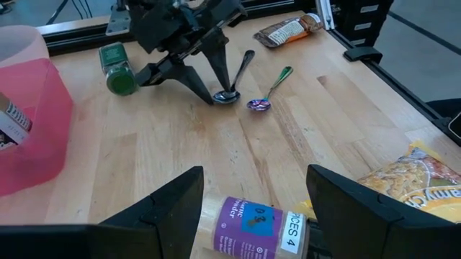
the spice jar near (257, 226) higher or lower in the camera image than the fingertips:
lower
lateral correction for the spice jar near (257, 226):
right: 0.9 cm
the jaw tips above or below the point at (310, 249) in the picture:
above
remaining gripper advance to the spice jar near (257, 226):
4.5 cm
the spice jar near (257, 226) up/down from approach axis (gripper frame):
down: 7.3 cm
